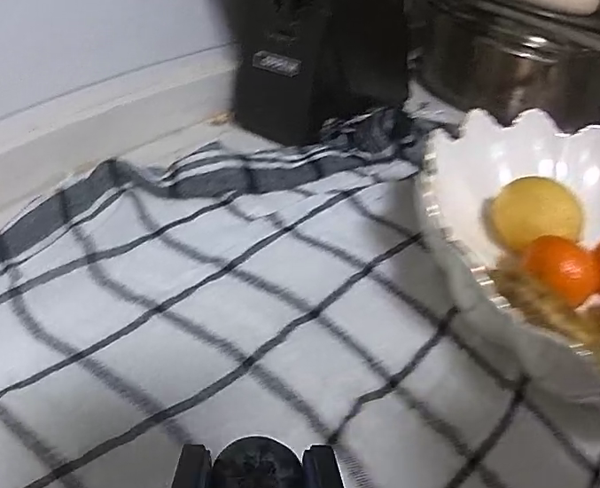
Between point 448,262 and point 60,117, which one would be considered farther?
point 60,117

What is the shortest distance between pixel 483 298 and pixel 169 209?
0.732 ft

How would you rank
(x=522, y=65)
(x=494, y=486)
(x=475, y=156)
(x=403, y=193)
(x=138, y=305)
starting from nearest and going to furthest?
(x=494, y=486) < (x=138, y=305) < (x=475, y=156) < (x=403, y=193) < (x=522, y=65)

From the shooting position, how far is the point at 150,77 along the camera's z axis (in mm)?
438

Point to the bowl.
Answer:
[599,163]

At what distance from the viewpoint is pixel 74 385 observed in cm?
24.9

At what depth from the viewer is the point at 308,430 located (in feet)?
0.790

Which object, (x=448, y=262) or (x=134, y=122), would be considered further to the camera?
(x=134, y=122)

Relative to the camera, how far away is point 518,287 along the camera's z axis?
26.6 cm

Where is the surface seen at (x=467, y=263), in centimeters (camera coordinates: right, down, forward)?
(7.5, 0.7, 23.7)

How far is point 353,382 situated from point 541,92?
412 mm

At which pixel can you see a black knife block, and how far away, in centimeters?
(315,12), 39.2 centimeters

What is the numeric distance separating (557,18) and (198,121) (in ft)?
1.190

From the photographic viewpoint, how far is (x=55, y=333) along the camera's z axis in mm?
275

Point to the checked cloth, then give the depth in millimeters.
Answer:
(50,341), 270 millimeters

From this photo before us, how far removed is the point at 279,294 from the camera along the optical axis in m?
0.314

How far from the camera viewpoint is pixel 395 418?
25.0 cm

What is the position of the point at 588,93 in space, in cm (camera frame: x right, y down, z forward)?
(33.4, -18.4, 55.7)

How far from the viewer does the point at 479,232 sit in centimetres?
35.8

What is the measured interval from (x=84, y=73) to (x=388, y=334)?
30.2 centimetres
